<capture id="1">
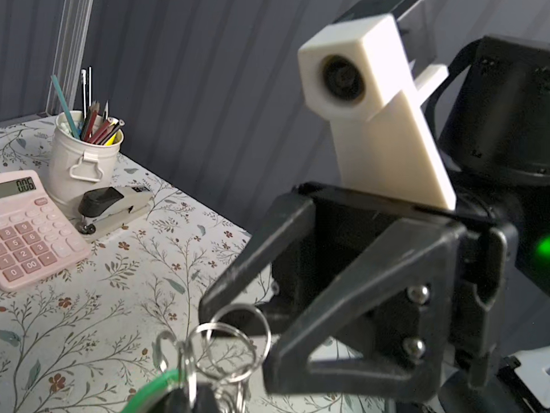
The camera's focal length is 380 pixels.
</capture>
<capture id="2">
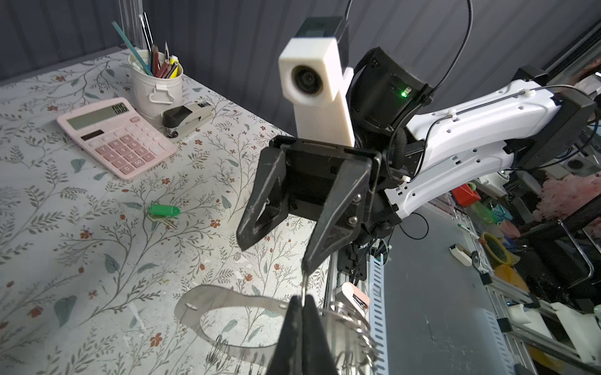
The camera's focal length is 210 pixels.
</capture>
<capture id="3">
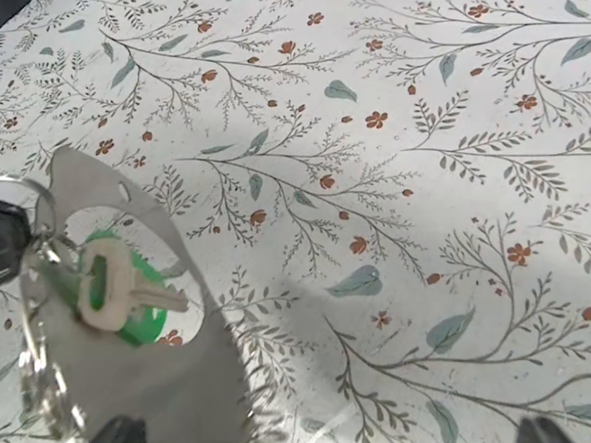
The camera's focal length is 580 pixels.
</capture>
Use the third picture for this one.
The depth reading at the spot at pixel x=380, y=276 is 35.9cm.
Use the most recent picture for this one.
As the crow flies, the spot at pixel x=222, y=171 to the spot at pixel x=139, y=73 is 16.9cm.
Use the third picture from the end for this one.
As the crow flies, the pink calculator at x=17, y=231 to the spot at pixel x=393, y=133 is 42.4cm.
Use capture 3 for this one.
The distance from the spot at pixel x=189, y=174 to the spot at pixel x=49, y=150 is 15.2cm.
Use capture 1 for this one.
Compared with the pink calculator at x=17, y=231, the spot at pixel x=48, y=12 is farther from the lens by 21.2cm.
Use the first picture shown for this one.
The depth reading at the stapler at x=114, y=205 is 49.4cm.
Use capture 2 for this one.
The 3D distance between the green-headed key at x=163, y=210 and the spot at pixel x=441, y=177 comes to 50.0cm.
